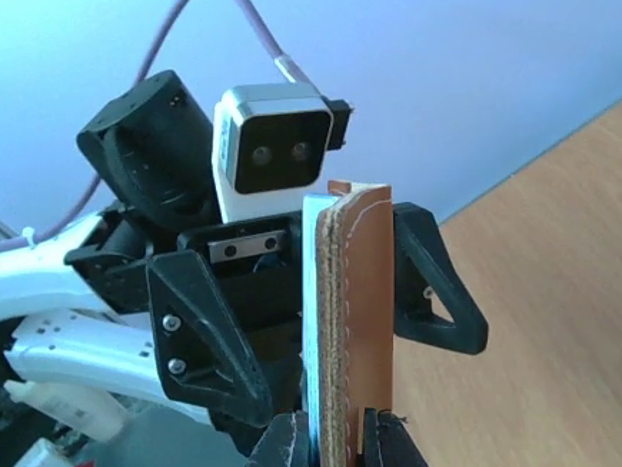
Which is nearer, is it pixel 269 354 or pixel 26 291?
pixel 269 354

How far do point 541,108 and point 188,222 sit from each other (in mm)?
566

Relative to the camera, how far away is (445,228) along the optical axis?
693mm

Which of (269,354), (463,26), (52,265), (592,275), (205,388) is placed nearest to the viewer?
(205,388)

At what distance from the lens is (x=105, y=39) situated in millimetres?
639

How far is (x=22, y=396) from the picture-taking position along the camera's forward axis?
75.1 cm

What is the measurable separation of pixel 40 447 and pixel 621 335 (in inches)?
31.31

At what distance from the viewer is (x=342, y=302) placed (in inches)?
3.12

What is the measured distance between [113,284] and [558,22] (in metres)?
0.599

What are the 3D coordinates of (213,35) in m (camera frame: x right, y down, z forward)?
(-0.110, -0.225, 0.646)

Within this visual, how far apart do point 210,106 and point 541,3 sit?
0.413 meters

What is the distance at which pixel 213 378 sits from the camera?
22.7 cm

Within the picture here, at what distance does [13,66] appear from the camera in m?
0.645

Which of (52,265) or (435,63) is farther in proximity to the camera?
(435,63)

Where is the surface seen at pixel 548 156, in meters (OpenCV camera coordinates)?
(0.283, -0.091, 0.660)

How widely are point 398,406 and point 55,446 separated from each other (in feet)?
1.968

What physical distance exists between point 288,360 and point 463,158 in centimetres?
54.5

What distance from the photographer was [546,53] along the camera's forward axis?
0.689 meters

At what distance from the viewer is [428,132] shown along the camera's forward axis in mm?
727

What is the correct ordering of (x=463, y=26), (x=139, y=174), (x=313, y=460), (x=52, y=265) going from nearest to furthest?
(x=313, y=460) < (x=139, y=174) < (x=52, y=265) < (x=463, y=26)

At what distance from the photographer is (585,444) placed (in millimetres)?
392

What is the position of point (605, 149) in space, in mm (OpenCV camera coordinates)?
(323, -92, 603)

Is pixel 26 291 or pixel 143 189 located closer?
pixel 143 189
